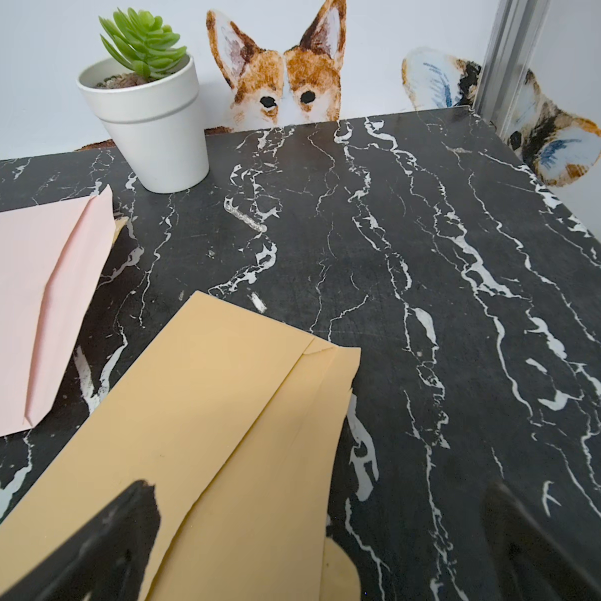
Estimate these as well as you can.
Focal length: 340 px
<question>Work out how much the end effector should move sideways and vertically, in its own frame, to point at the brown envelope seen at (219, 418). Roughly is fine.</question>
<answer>The alignment correction needed for the brown envelope seen at (219, 418) in the gripper's frame is 56 mm to the left and 45 mm down.</answer>
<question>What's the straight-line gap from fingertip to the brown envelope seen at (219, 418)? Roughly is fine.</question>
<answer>About 103 mm from the brown envelope seen at (219, 418).</answer>
